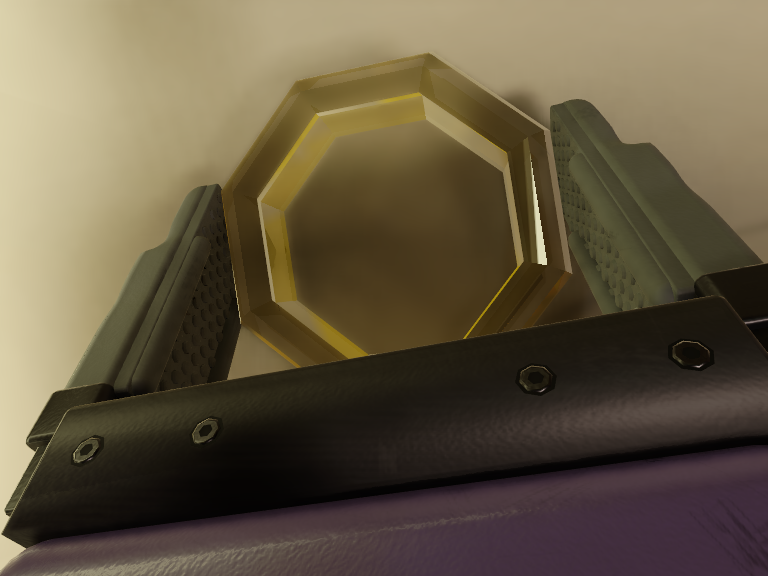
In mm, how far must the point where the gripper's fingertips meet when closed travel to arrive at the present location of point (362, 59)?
46

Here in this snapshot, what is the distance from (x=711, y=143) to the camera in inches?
5.88

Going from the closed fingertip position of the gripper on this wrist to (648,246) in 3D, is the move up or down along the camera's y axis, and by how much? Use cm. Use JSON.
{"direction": "down", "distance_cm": 2.3}

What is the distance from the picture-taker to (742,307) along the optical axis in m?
0.072

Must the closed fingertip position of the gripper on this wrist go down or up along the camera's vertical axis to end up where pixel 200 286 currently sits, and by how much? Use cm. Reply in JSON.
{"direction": "down", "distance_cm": 3.0}

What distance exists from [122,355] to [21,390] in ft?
0.384

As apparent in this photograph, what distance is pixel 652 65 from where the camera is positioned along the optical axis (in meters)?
0.151

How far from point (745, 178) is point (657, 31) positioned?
0.167ft

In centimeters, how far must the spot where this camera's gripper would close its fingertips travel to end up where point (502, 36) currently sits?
6.1

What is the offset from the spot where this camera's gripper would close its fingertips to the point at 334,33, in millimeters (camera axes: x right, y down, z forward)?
(-17, -53, 14)

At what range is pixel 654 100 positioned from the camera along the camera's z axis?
15.1 centimetres

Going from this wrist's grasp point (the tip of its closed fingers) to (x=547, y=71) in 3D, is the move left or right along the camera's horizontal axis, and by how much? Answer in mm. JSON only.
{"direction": "right", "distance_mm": 49}

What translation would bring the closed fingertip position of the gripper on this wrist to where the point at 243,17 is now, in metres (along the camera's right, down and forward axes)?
(-0.048, -0.060, 0.018)

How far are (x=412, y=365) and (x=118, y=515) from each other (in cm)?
4.0

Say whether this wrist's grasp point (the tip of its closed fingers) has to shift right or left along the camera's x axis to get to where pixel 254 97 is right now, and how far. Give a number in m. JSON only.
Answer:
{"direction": "left", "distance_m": 0.044}

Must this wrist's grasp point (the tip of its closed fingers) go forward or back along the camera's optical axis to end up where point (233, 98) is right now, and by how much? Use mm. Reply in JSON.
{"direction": "forward", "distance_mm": 19}

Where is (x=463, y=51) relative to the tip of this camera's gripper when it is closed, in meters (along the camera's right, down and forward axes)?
(0.024, -0.045, 0.008)

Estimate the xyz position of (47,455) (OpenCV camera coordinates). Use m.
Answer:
(-0.047, 0.023, 0.071)

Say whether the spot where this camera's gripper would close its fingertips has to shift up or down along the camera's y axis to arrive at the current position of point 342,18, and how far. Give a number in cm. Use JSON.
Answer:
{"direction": "up", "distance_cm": 5.8}

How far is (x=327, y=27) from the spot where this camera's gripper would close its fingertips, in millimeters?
60
